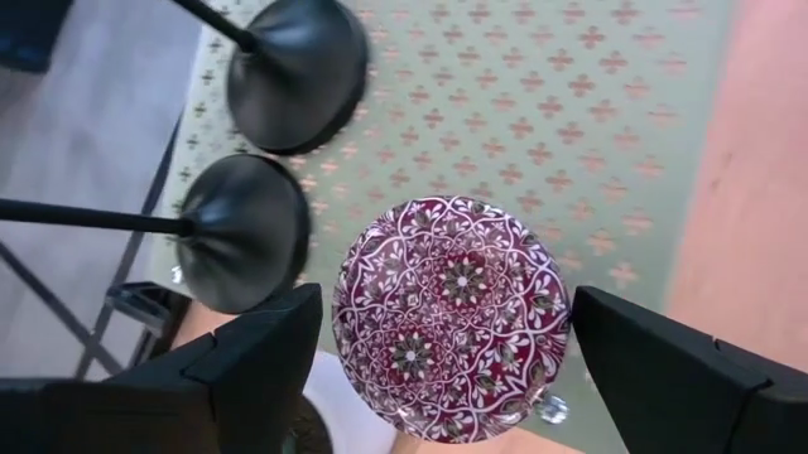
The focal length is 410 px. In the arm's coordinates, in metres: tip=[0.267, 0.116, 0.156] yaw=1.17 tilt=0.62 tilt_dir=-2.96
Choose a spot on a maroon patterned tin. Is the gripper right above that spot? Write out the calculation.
Maroon patterned tin: at (448, 315)
Where the gripper would land: (445, 302)
Error right in the image ≈ 0.001 m
Error up in the image ≈ -0.004 m
Image right, in the arm's axes = (cos(yaw), sin(yaw)) = (cos(1.17), sin(1.17)) = (0.390, 0.921)
Image up, in the arm's axes = (-sin(yaw), cos(yaw)) = (-0.921, 0.390)
Move = error right × image right + error up × image up = 0.001 × (0.390, 0.921) + (-0.004) × (-0.921, 0.390) = (0.004, -0.001) m
Goal = tip + move = (0.267, 0.116) + (0.004, -0.001) = (0.271, 0.115) m
Length of the move = √(0.004² + (-0.001)²) = 0.004 m
Lined up (within 0.02 m)? 0.004 < 0.02, so yes
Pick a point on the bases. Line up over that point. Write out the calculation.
Bases: at (240, 233)
Where the gripper would land: (445, 302)
Error right in the image ≈ -0.081 m
Error up in the image ≈ 0.025 m
Image right, in the arm's axes = (cos(yaw), sin(yaw)) = (cos(1.17), sin(1.17)) = (0.390, 0.921)
Image up, in the arm's axes = (-sin(yaw), cos(yaw)) = (-0.921, 0.390)
Move = error right × image right + error up × image up = -0.081 × (0.390, 0.921) + 0.025 × (-0.921, 0.390) = (-0.055, -0.065) m
Goal = tip + move = (0.267, 0.116) + (-0.055, -0.065) = (0.212, 0.051) m
Length of the move = √((-0.055)² + (-0.065)²) = 0.085 m
Lined up already (within 0.02 m)? 0.085 ≥ 0.02, so no
